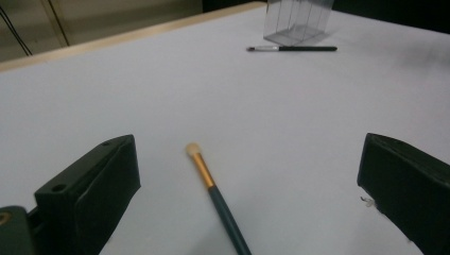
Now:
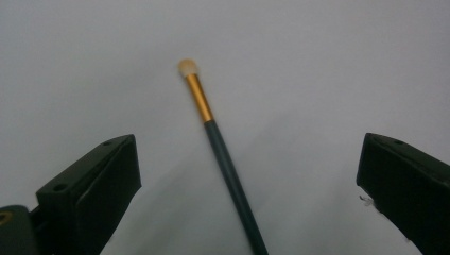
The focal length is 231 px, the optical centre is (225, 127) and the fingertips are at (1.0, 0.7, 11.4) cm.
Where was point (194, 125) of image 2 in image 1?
[199, 191]
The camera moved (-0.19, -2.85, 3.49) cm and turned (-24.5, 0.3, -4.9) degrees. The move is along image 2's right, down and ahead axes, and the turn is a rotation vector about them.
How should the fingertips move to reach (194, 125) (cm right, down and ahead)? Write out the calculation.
In image 1: (199, 191)
Lens distortion: small
With the camera's turn undone = (199, 191) rotated by (24.5, -0.3, 4.9) degrees = (197, 88)
Parallax in y = 88 − 125 = -37 px
Pixels from centre = 88 − 127 = -39 px
Depth = (focal length × move down − pixels from centre × move ahead) / parallax = (231 × (-2.85) − (-39) × 3.49) / (-37) = (-658.35 − (-136.11)) / (-37) = -522.24 / (-37) = 14.1 cm
Right of the camera = (x − centre x) × depth / focal length = (194 − 225) × 14.1 / 231 = -1.9 cm
Down from the camera = (y − centre y) × depth / focal length = (125 − 127) × 14.1 / 231 = -0.1 cm
Offset = (right, down, depth) − fingertips = (-1.9, -0.1, 14.1) − (1.0, 0.7, 11.4) = (-2.9, -0.8, 2.7) cm
Is that point where the fingertips would close? no
